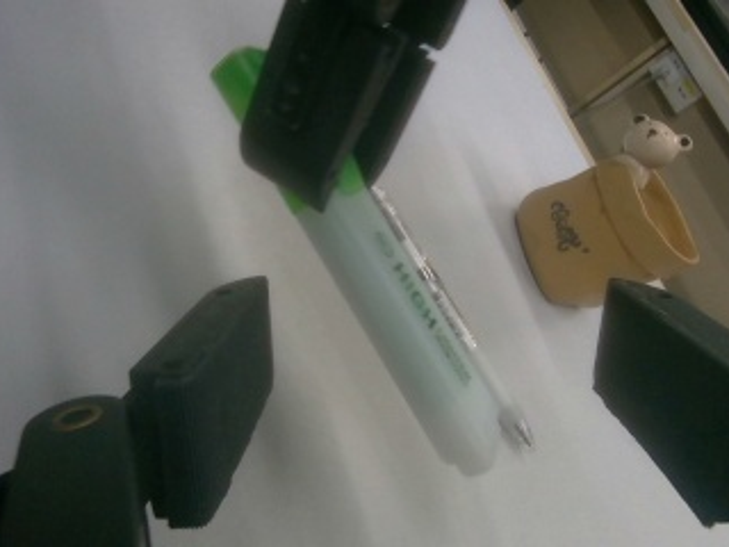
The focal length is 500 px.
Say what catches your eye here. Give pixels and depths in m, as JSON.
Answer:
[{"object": "highlighter", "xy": [408, 308], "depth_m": 0.121}]

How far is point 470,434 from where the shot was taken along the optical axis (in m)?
0.121

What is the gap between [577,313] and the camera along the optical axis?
320 millimetres

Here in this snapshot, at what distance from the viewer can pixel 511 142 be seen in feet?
1.240

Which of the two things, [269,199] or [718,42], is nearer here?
[269,199]

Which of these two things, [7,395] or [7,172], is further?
[7,172]

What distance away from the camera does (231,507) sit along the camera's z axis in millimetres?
140

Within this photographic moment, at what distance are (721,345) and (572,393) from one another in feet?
0.714

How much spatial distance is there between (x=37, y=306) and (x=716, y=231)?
1.679 meters

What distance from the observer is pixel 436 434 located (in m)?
0.123

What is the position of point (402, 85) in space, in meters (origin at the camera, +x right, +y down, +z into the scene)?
(0.010, -0.049, 0.130)

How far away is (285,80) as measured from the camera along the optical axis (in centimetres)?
10.1

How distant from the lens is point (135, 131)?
6.93 inches

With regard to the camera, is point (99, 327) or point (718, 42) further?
point (718, 42)

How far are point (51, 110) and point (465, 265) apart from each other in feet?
0.628

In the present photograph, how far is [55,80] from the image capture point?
0.544 feet

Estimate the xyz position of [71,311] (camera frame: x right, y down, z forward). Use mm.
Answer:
(-80, 10, 138)

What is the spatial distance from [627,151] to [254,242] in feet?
0.706
